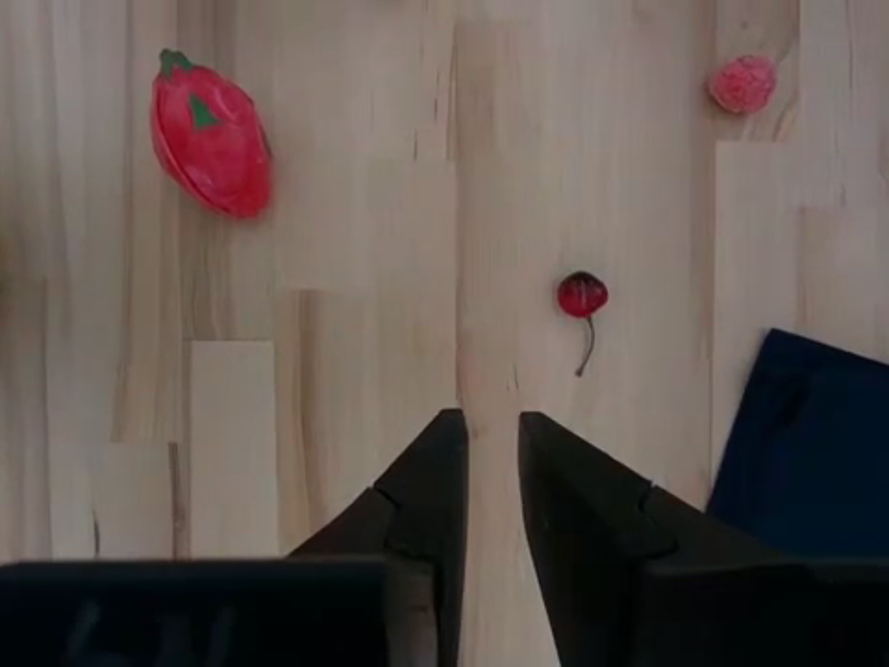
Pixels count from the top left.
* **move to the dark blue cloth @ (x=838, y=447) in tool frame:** Right by 201 mm / down by 105 mm / forward by 180 mm.
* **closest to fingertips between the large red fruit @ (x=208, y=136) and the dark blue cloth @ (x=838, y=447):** The large red fruit.
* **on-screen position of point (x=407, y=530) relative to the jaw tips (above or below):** Below.
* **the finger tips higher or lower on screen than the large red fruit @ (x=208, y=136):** Lower.
